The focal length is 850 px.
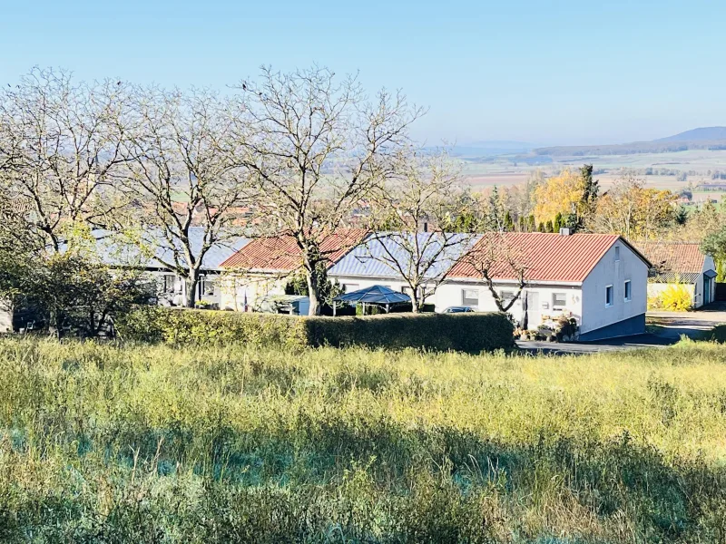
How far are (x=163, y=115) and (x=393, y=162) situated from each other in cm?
784

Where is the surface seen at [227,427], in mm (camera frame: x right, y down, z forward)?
(-1087, 1248, 6844)

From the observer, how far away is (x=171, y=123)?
28531mm

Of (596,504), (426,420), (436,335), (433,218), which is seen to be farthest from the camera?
(433,218)

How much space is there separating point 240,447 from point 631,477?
111 inches

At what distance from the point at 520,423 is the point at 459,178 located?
2833cm

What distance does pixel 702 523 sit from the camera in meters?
4.60

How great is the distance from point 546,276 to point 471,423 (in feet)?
120

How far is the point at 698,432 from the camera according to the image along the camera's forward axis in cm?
827

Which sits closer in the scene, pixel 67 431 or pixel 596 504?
pixel 596 504

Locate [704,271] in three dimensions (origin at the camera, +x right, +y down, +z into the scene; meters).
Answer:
(26.14, -0.03, 65.31)

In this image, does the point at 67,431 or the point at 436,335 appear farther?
the point at 436,335

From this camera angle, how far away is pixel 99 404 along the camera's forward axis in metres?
7.32

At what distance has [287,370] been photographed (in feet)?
38.5

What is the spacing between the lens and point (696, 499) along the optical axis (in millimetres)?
5297

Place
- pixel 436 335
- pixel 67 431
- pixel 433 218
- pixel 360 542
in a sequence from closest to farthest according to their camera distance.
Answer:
pixel 360 542 → pixel 67 431 → pixel 436 335 → pixel 433 218

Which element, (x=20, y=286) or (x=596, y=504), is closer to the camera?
(x=596, y=504)

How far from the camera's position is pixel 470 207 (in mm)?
38094

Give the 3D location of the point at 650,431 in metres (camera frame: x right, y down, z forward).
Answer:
(2.72, 1.51, 8.08)

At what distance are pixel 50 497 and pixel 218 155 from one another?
80.0 feet

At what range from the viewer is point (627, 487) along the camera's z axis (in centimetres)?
562

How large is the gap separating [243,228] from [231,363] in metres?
17.5

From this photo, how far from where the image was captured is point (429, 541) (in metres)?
4.29
